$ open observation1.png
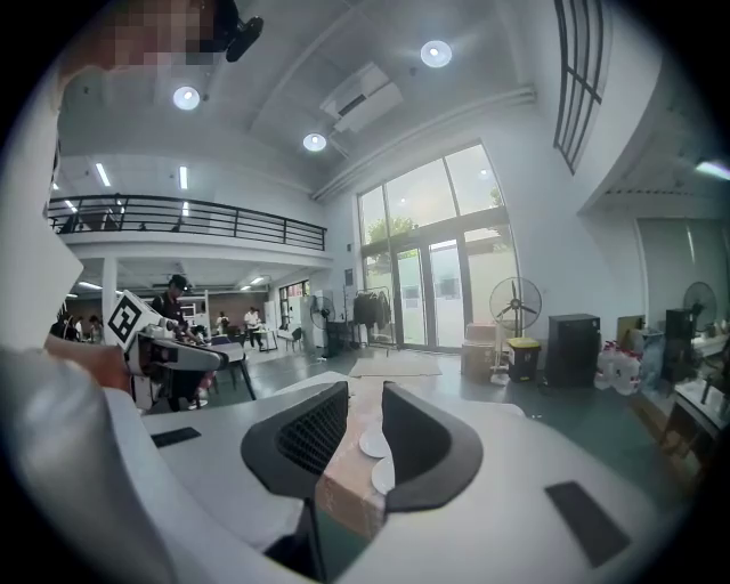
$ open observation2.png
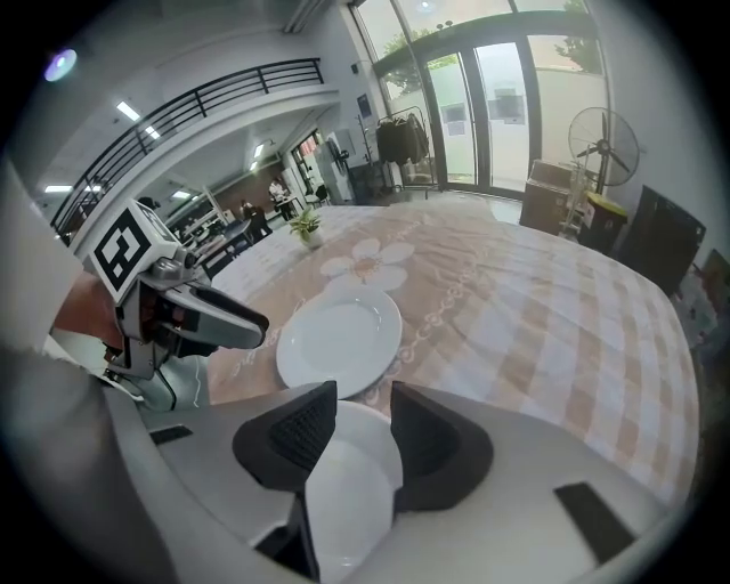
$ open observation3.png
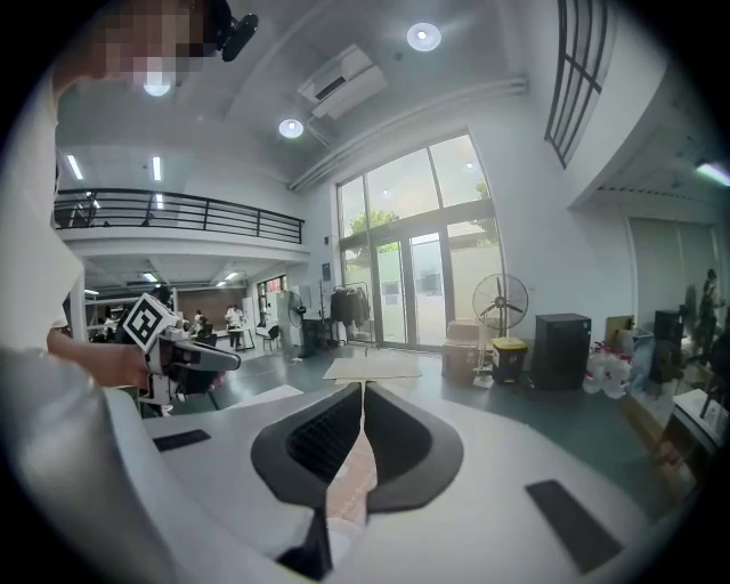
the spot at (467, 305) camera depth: 2.77 m
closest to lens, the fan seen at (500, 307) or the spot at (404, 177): the fan seen at (500, 307)
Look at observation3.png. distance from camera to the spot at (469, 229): 2.68 m
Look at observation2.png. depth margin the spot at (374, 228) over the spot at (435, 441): 0.33 m
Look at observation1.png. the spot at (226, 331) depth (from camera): 3.49 m
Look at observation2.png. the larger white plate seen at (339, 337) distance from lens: 0.19 m
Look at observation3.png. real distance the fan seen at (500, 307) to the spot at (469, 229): 1.48 m
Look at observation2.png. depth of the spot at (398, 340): 0.16 m
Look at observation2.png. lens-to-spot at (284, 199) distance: 4.16 m
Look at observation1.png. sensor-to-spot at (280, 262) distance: 3.61 m
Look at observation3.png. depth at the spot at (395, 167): 3.32 m
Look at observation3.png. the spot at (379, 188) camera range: 3.58 m
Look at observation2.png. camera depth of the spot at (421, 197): 2.69 m
